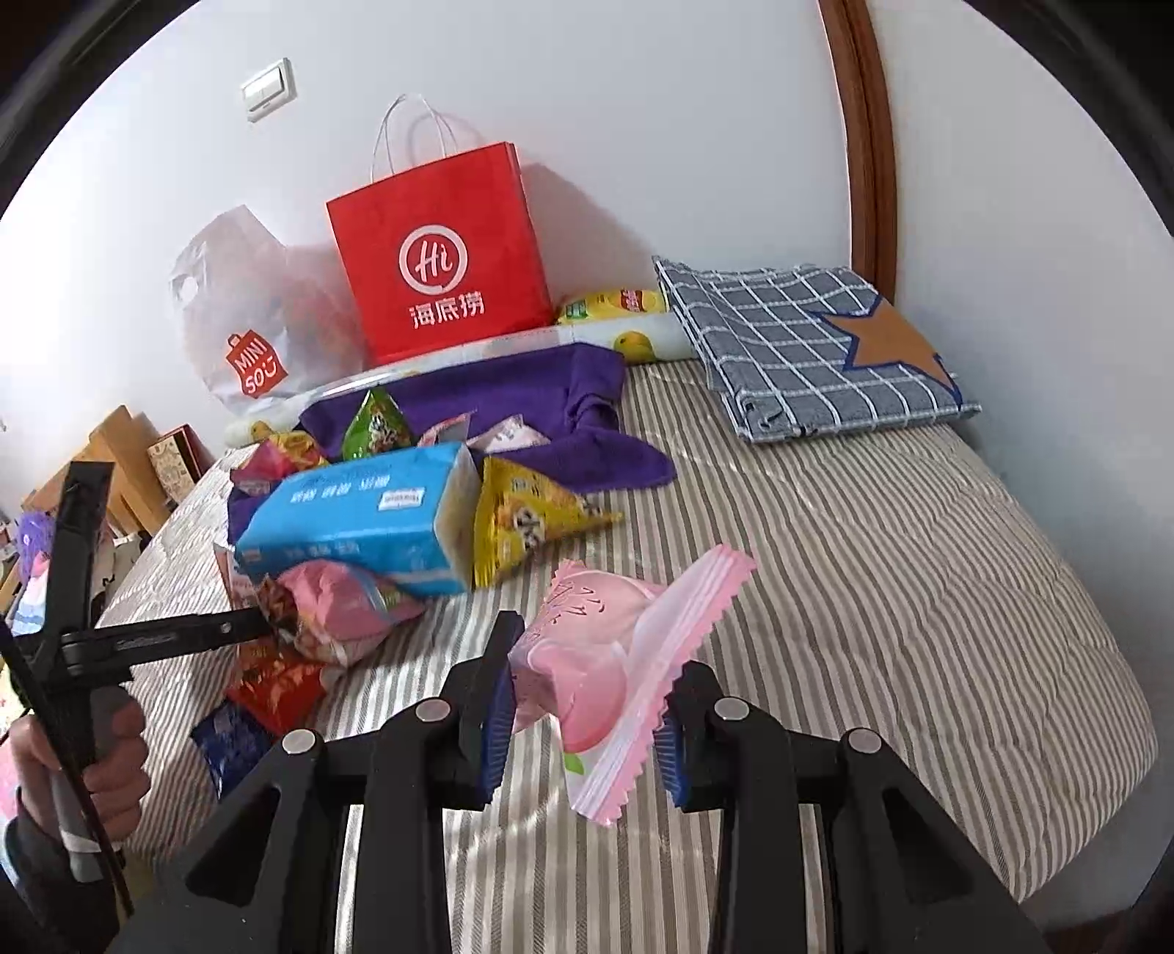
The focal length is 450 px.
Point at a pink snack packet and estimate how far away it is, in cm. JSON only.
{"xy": [601, 657], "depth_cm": 10.1}
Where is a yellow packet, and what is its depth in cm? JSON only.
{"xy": [523, 511], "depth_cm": 24.0}
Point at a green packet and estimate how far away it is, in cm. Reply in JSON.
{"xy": [381, 428], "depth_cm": 35.5}
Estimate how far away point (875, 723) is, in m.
0.151
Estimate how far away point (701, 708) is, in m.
0.079
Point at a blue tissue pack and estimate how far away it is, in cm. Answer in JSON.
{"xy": [393, 514], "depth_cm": 22.6}
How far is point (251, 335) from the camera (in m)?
0.440
